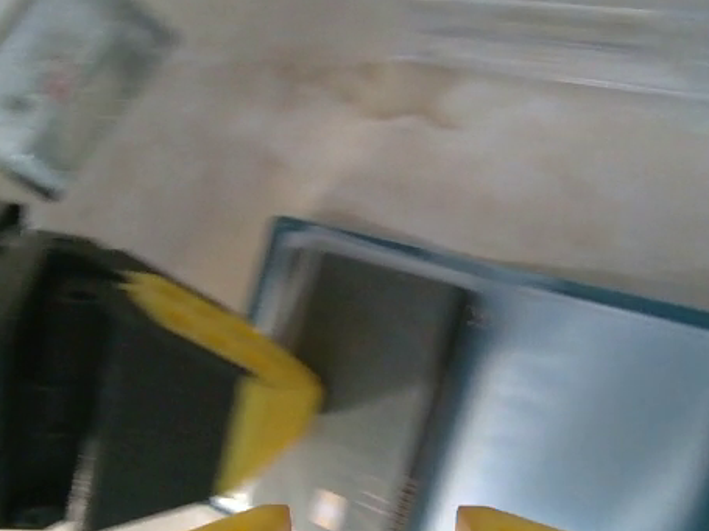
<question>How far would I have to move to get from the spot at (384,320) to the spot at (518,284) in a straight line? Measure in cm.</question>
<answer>4.1 cm</answer>
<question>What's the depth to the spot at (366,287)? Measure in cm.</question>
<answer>18.9 cm</answer>
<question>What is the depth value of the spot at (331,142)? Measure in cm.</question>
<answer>22.0 cm</answer>
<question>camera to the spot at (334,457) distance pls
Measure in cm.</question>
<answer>18.5 cm</answer>
